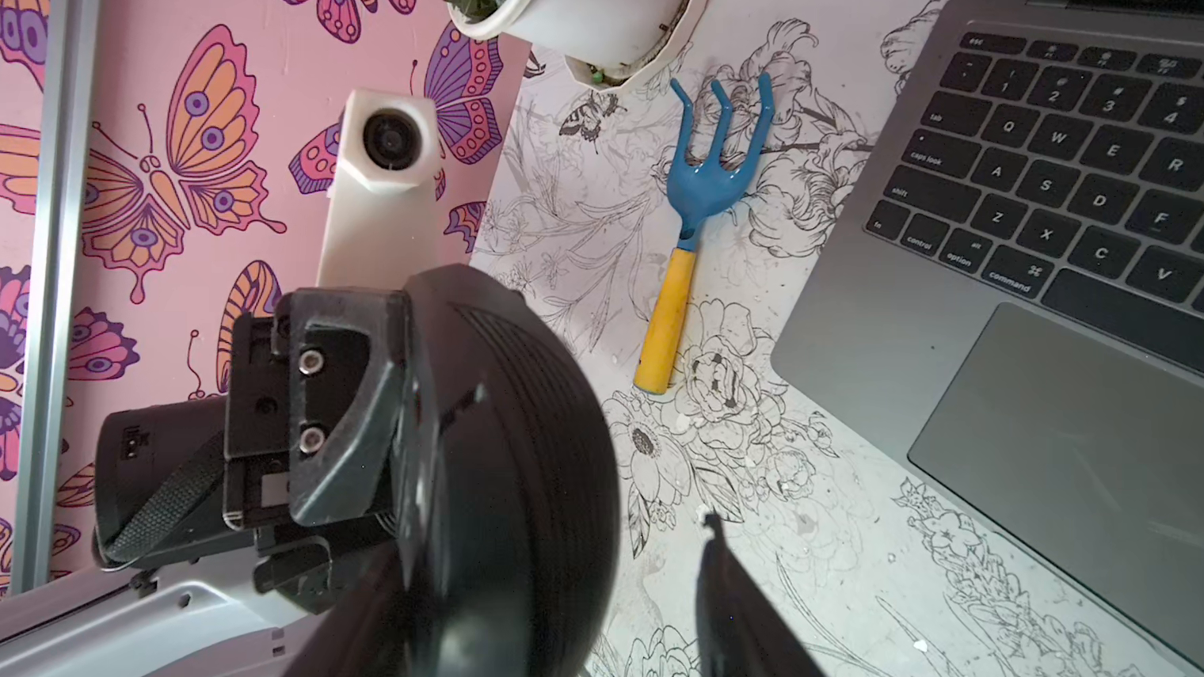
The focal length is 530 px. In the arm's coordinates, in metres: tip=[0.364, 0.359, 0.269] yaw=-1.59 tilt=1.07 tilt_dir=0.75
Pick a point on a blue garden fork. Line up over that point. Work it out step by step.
Blue garden fork: at (703, 189)
Spot straight below the gripper: (978, 467)
Gap right in the image: about -0.138 m
Gap up in the image: about 0.165 m
Image right, in the arm's axes = (cos(yaw), sin(yaw)) = (cos(-1.59), sin(-1.59)) = (-0.019, -1.000)
Image up, in the arm's axes = (-sin(yaw), cos(yaw)) = (1.000, -0.019)
Move = gap right * image right + gap up * image up = -0.138 * (-0.019, -1.000) + 0.165 * (1.000, -0.019) = (0.168, 0.135) m
Target = tip + move = (0.364, 0.359) + (0.168, 0.135) = (0.532, 0.494) m
Length of the move = sqrt(0.168^2 + 0.135^2) = 0.216 m
Already lined up (within 0.02 m)? 0.216 >= 0.02, so no
